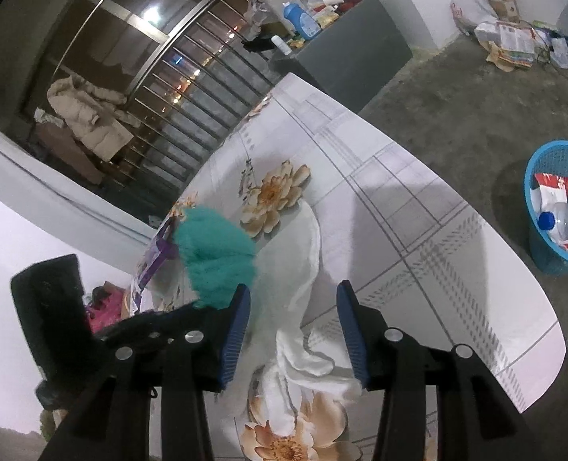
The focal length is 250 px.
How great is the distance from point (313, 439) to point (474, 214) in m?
0.188

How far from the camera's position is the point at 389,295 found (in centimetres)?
14.7

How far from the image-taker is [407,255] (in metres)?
0.151

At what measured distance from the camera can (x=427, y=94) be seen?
77.6 centimetres

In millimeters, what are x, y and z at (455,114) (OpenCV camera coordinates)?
(609, -415, 652)

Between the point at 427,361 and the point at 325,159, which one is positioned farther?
the point at 325,159

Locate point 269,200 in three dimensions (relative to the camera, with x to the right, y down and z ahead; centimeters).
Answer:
(-1.6, -3.5, 28.8)

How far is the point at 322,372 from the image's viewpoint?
0.152m

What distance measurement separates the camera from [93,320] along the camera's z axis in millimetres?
1097

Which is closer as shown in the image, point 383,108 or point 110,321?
point 383,108

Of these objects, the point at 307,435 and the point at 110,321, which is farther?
the point at 110,321

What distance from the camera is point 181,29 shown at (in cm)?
155.7

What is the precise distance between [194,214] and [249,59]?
2.417 m

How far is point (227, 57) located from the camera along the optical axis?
188.2 centimetres

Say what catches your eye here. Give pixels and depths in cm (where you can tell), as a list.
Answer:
- white cloth (302, 245): 22.2 cm
- blue basket (566, 209)

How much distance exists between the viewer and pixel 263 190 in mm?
311

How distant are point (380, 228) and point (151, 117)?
2634 millimetres

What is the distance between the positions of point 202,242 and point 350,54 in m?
1.055
